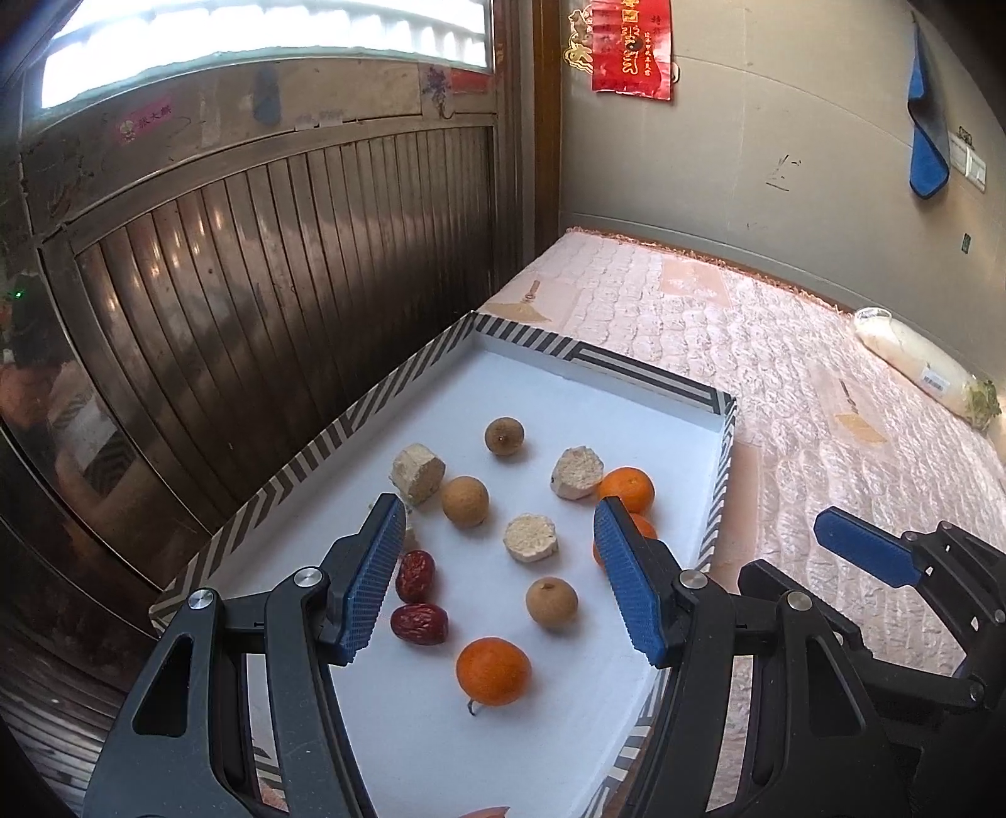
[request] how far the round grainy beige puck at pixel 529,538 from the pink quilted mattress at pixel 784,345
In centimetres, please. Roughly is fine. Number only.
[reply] 38
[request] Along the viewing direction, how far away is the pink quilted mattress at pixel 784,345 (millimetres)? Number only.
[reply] 355
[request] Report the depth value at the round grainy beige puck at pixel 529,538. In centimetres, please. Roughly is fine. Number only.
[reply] 19
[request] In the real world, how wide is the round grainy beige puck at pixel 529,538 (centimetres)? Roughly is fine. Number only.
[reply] 3
